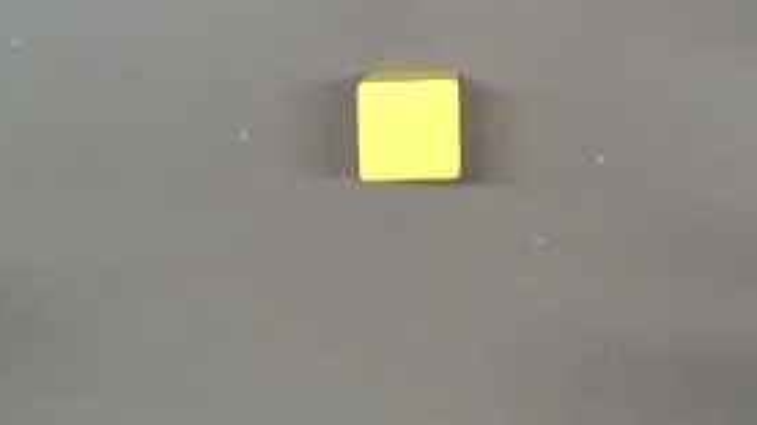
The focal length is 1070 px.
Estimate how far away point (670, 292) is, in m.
0.586
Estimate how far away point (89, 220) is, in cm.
57.8
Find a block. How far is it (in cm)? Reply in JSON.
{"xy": [407, 111], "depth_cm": 52.0}
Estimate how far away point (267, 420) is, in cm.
59.6
